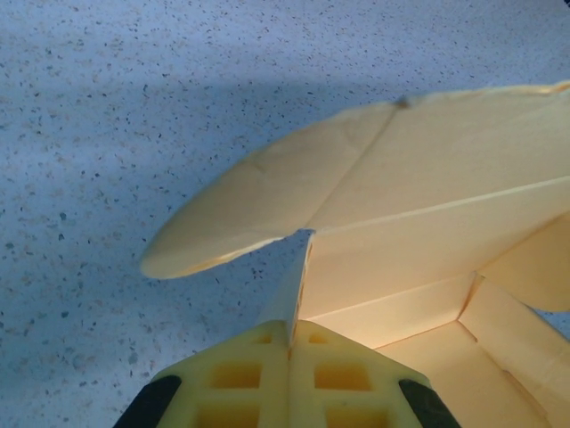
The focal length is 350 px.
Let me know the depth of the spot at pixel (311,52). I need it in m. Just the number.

0.301

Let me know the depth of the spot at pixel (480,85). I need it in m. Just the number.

0.357

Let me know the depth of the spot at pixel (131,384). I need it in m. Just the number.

0.162

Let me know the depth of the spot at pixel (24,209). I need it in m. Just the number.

0.180

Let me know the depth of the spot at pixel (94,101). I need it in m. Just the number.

0.219

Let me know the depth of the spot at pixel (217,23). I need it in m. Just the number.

0.282

